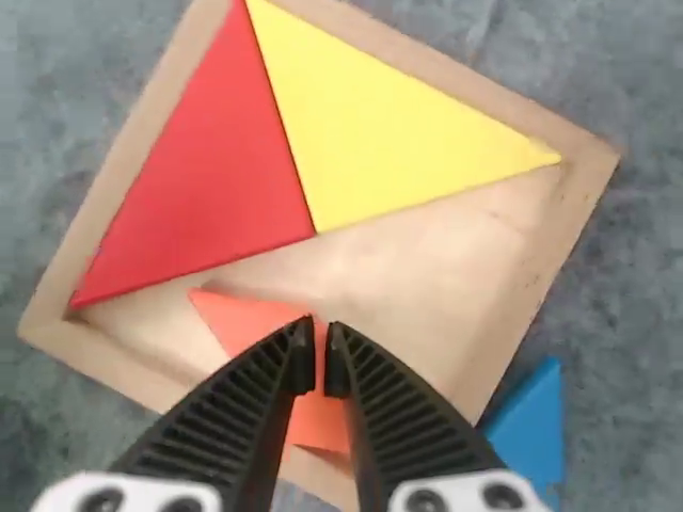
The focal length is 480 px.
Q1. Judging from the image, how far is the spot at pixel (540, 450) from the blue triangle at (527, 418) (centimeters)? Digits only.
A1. 0.9

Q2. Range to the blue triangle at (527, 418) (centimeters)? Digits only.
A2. 13.1

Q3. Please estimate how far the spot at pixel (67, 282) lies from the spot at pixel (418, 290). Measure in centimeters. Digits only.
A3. 9.7

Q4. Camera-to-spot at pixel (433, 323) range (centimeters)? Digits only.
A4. 13.5

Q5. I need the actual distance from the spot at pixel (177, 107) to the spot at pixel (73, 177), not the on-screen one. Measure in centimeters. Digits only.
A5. 3.8

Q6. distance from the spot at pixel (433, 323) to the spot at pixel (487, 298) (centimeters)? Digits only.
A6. 1.6

